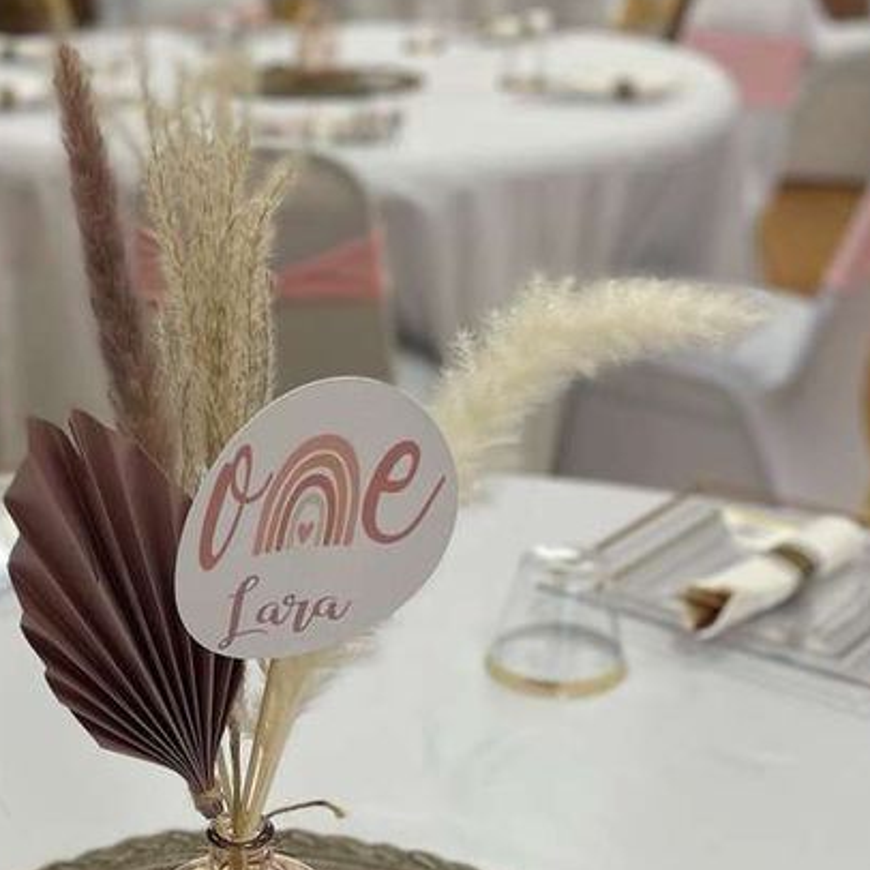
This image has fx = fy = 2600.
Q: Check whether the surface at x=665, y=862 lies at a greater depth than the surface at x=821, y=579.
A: no
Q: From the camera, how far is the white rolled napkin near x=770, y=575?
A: 1.60 m
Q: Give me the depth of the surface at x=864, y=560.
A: 1.67 m
